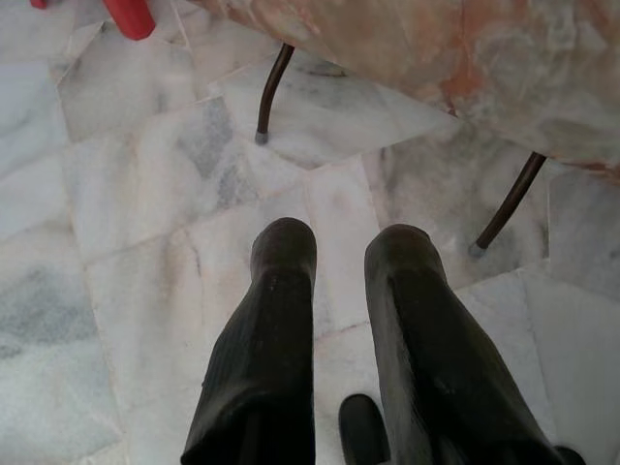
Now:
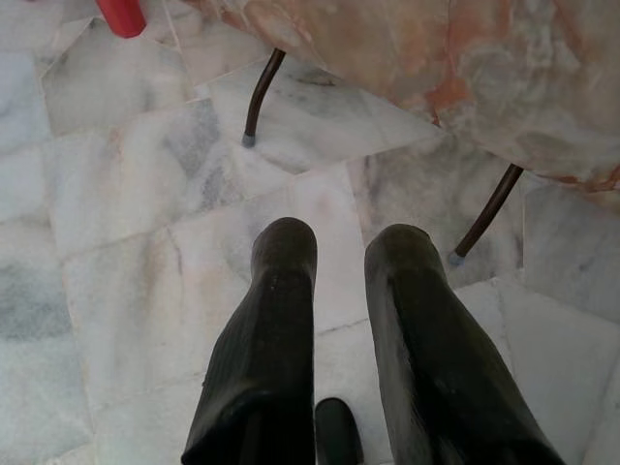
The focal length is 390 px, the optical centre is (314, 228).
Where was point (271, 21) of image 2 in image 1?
[278, 16]
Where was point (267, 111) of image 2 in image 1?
[279, 107]
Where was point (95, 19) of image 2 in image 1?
[105, 23]
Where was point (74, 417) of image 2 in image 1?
[103, 416]
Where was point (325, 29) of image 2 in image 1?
[334, 21]
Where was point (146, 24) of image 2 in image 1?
[155, 25]
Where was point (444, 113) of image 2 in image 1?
[460, 103]
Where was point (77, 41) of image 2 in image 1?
[89, 46]
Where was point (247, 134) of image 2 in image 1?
[259, 131]
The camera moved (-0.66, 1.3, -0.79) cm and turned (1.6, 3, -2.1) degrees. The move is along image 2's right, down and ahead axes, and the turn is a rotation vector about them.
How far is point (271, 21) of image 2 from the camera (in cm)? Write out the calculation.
Same point in image 1: (278, 16)
Lens distortion: small
With the camera's turn undone = (278, 16) rotated by (-1.6, -3, 2.1) degrees = (266, 27)
Shift in y = 27 - 21 = 6 px, too small to triangulate
Estimated depth ~ 54.8 cm
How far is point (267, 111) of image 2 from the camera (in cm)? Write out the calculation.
Same point in image 1: (279, 107)
Lens distortion: small
With the camera's turn undone = (279, 107) rotated by (-1.6, -3, 2.1) degrees = (263, 117)
Shift in y = 117 - 111 = 6 px, too small to triangulate
Estimated depth ~ 83.1 cm
